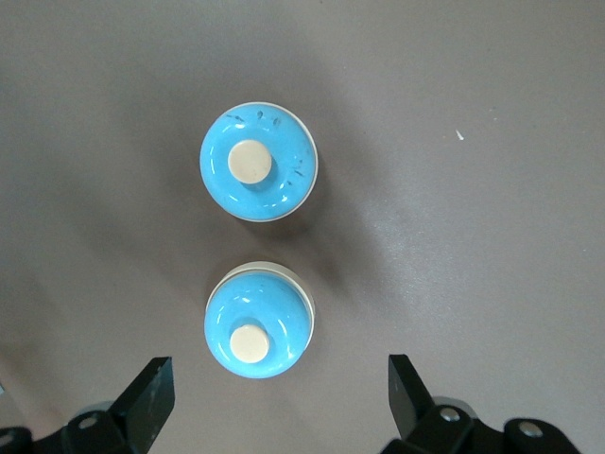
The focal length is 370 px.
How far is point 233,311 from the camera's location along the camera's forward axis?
0.603 feet

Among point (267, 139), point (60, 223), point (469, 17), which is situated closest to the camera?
point (267, 139)

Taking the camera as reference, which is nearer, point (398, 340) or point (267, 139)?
point (267, 139)

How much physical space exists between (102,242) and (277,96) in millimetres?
135

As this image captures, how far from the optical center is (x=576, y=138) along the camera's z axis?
0.20 m

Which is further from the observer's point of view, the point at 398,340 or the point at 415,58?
the point at 398,340

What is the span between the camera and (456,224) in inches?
8.12

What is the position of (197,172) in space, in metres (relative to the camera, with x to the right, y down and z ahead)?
(-0.062, -0.032, 0.209)

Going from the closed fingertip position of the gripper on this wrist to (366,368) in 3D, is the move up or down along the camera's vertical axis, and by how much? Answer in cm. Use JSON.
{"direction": "down", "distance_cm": 2.5}

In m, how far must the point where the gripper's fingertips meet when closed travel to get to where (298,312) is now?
0.03

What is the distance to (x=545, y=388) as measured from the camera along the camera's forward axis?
0.22 meters

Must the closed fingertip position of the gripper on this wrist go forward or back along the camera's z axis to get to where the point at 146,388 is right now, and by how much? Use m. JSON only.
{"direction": "back", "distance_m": 0.040}

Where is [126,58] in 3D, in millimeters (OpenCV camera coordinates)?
(-99, -95, 202)

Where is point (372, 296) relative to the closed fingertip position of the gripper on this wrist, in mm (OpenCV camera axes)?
(51, -20, 51)

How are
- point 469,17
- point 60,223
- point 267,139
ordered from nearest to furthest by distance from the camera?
point 267,139 < point 469,17 < point 60,223

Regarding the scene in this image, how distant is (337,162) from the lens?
0.20 metres

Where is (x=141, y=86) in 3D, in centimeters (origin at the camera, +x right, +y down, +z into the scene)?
(-9.2, -8.0, 20.3)

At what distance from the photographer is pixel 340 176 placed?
206 mm

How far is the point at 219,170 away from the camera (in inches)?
6.83

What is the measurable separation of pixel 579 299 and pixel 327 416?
0.16 metres

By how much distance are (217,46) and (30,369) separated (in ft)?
0.76

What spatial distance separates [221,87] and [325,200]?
8.5 centimetres

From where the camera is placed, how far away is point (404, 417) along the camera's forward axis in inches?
4.89

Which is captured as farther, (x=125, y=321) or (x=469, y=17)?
(x=125, y=321)

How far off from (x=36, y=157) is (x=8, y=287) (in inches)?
3.27

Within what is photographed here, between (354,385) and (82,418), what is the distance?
158mm

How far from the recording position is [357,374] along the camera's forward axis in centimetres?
22.2
